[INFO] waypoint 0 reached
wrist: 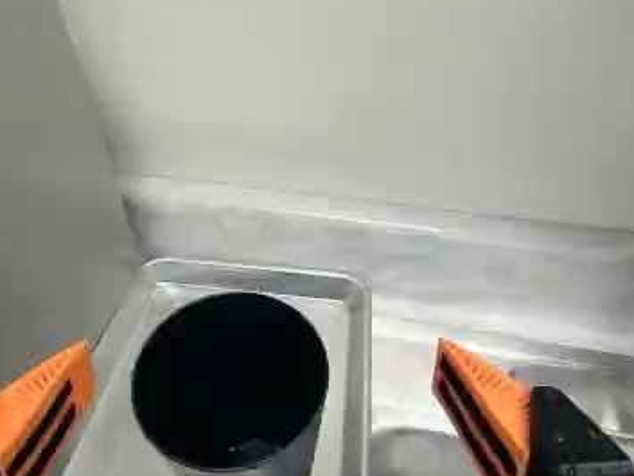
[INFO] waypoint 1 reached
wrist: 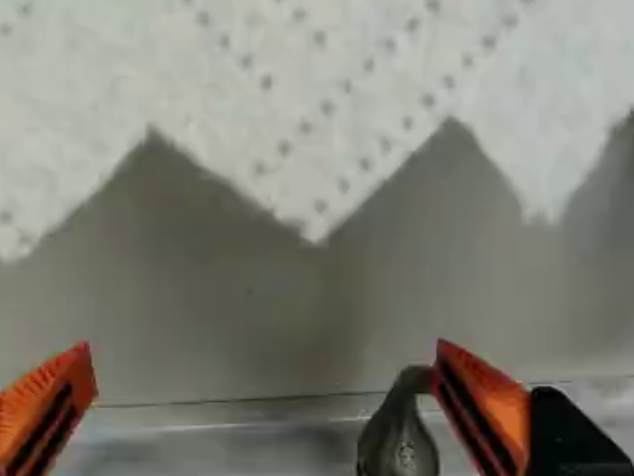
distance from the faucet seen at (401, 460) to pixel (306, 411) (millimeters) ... 146
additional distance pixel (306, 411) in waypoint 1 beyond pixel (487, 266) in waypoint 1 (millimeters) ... 50
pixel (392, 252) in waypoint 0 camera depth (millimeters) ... 410
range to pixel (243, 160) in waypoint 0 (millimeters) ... 399
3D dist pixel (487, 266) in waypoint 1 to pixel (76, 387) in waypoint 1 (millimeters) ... 275
